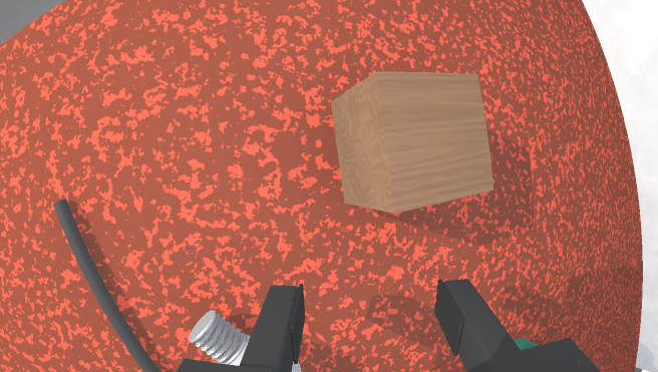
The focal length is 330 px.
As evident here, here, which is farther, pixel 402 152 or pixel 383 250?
pixel 383 250

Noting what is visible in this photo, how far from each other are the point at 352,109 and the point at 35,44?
0.494ft

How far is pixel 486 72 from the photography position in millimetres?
172

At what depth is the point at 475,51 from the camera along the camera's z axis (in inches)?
6.66

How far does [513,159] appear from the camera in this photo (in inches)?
7.06

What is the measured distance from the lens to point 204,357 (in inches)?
4.98

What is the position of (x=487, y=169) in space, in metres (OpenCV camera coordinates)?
(0.061, -0.006, 0.115)

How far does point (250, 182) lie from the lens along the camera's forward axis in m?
0.132

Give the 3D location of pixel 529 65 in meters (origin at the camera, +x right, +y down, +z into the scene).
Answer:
(0.138, -0.082, 0.186)

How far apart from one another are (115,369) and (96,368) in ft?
0.034

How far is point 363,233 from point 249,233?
0.169 feet

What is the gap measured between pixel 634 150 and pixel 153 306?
507mm

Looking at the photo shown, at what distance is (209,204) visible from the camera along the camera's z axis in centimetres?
12.7

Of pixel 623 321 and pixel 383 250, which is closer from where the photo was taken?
pixel 383 250

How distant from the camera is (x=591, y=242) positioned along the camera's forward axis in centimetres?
21.8

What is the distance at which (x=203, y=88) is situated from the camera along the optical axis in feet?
0.410
